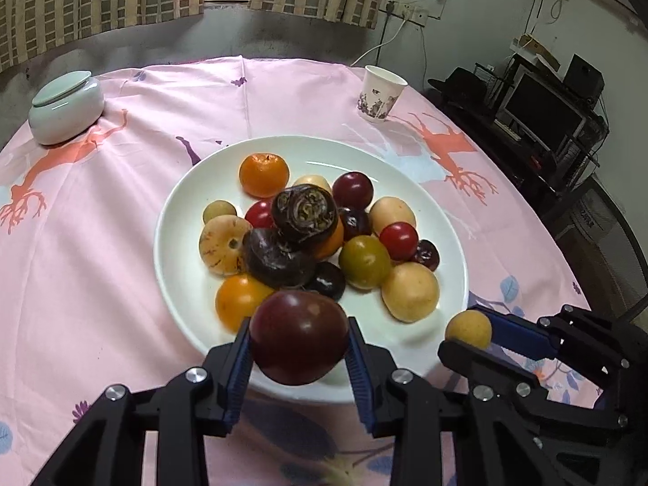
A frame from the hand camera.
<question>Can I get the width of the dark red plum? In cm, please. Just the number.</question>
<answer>3.7</answer>
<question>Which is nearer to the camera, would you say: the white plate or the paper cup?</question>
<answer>white plate</answer>
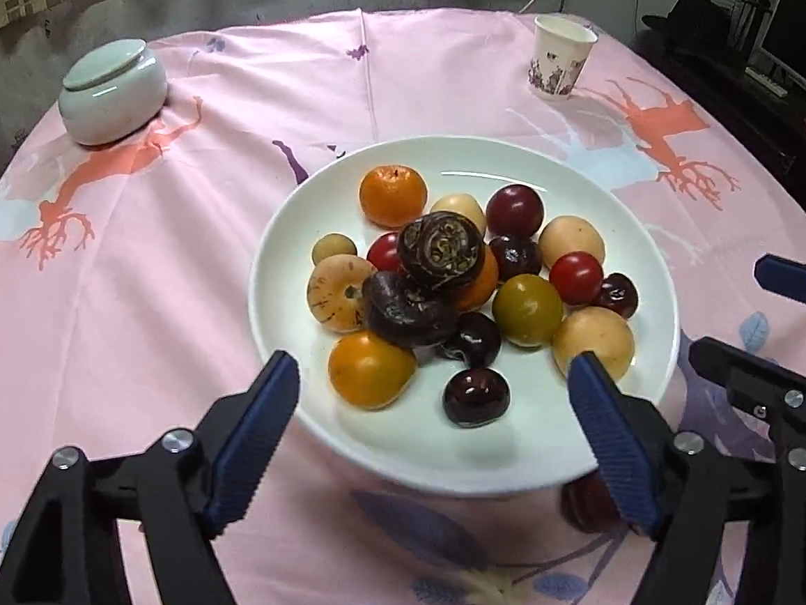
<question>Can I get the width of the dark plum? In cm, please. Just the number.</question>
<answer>3.3</answer>
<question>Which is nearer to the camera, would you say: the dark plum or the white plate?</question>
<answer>dark plum</answer>
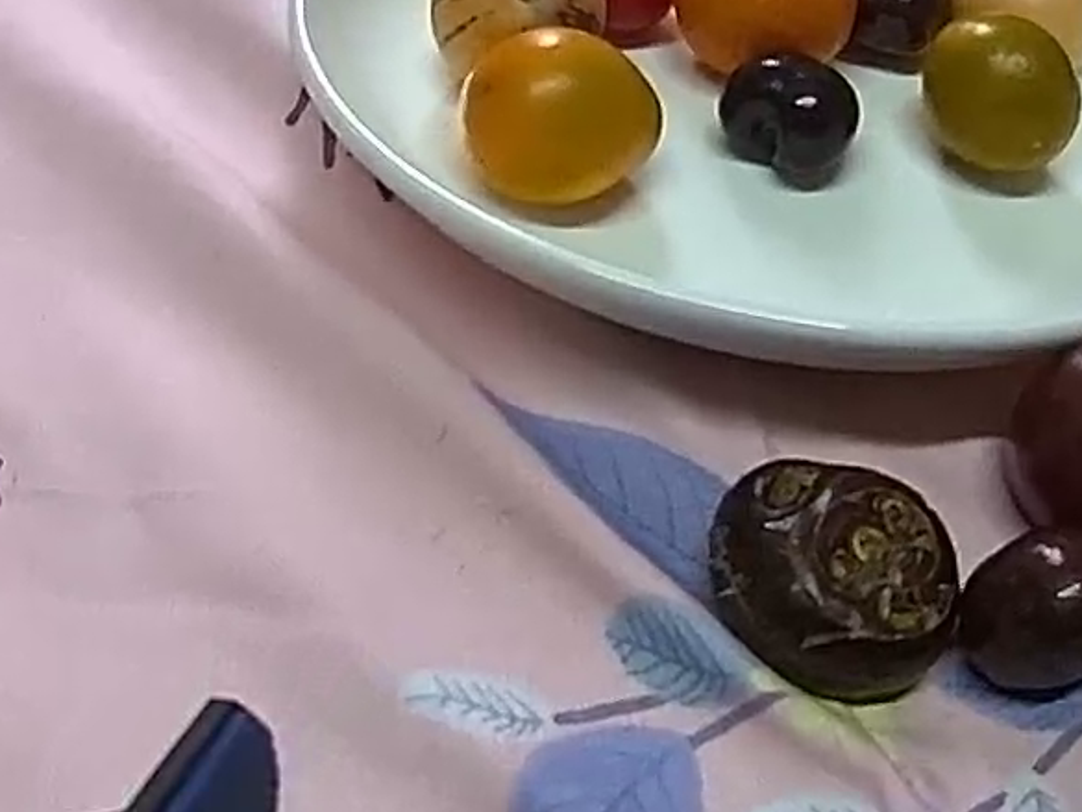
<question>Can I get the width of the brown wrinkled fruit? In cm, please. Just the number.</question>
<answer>4.2</answer>
